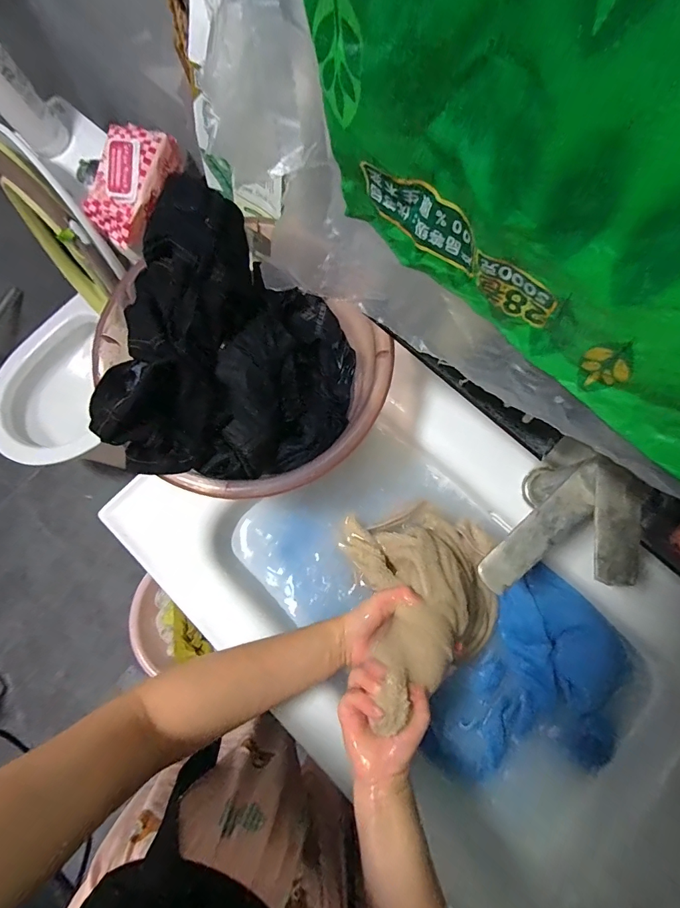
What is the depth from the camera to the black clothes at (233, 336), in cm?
48.6
